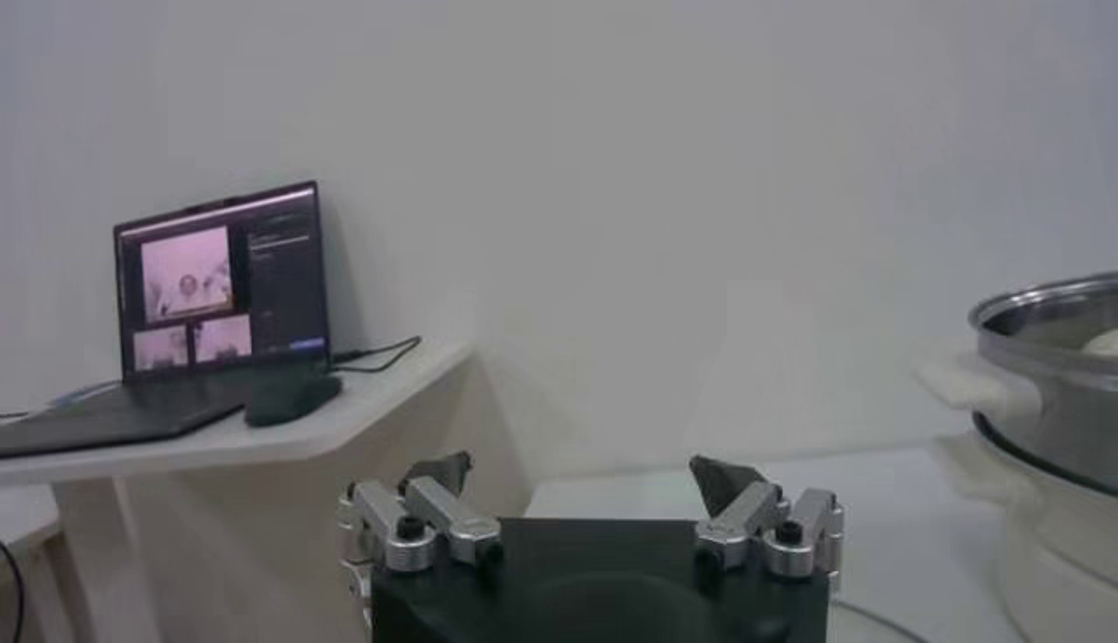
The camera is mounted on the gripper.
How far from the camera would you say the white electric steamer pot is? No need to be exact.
32 cm
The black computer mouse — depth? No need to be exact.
53 cm
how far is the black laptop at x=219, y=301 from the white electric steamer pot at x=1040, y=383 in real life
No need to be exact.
91 cm
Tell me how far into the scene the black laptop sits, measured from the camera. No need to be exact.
82 cm
